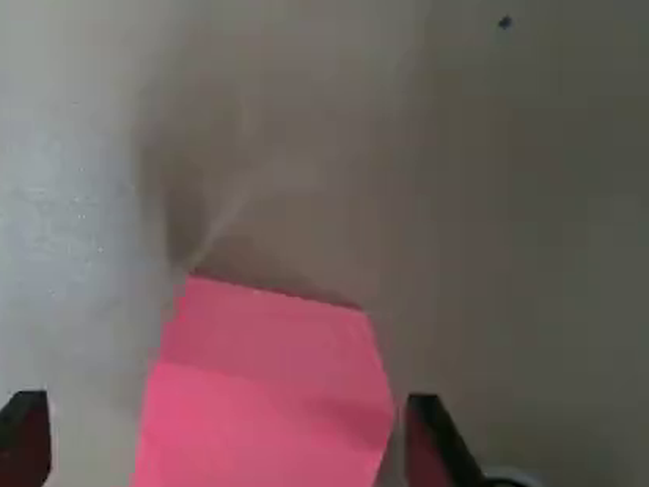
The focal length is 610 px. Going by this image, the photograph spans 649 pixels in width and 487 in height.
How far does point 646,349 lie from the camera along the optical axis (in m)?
0.220

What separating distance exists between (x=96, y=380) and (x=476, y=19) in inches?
6.80

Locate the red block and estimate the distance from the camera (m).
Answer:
[263,424], 0.142 m

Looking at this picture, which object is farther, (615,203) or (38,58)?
(615,203)

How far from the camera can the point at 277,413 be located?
0.143 m

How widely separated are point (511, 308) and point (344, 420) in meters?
0.090

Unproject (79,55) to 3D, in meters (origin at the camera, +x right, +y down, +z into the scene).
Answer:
(-0.076, -0.058, 0.178)

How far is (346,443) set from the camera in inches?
5.67

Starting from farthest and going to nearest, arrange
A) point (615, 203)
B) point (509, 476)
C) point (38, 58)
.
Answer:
point (615, 203)
point (38, 58)
point (509, 476)

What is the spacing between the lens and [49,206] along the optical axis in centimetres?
19.1

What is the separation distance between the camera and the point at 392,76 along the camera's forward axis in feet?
0.614

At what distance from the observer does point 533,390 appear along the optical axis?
8.73 inches

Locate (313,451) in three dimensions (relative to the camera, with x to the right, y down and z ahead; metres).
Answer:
(-0.003, 0.048, 0.144)

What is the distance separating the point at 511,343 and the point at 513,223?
1.66 inches

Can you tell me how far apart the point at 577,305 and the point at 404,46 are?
104mm

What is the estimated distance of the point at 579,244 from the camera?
20.7cm

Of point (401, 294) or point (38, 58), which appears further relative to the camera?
point (401, 294)

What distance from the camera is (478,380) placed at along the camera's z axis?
0.720 ft
